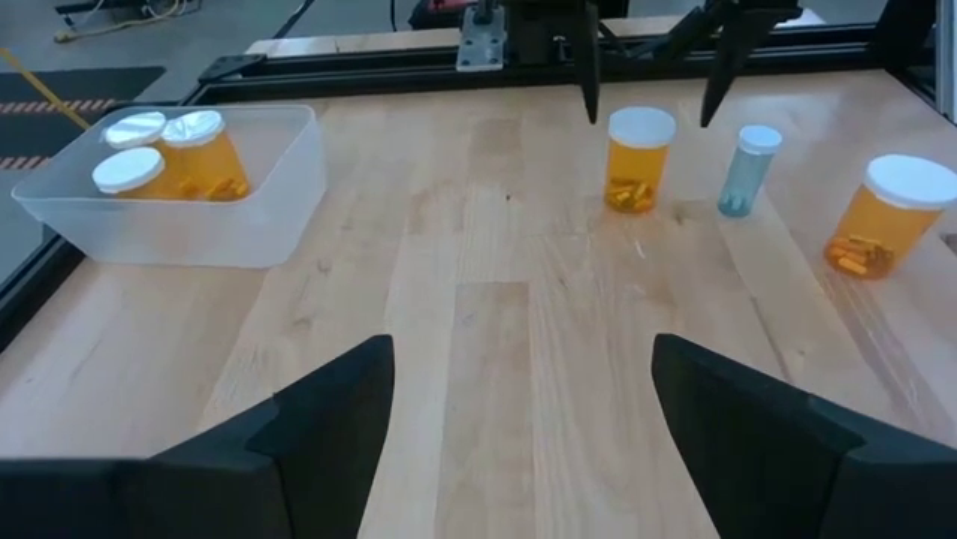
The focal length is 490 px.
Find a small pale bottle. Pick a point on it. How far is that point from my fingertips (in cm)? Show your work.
Where the fingertips would meet: at (527, 358), depth ≈ 11.0 cm
Small pale bottle: at (746, 169), depth ≈ 32.7 cm
Ahead = object depth - fingertip depth = 32.7 - 11.0 = 21.7 cm
Right of the fingertips ≈ 17.0 cm
Down from the fingertips ≈ -9.0 cm
Distance = √(ahead² + right² + down²) = √(21.7² + 17.0² + (-9.0)²) = 29.0 cm
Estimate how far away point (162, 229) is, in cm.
32.8
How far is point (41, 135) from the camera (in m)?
2.308
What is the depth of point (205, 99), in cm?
52.4
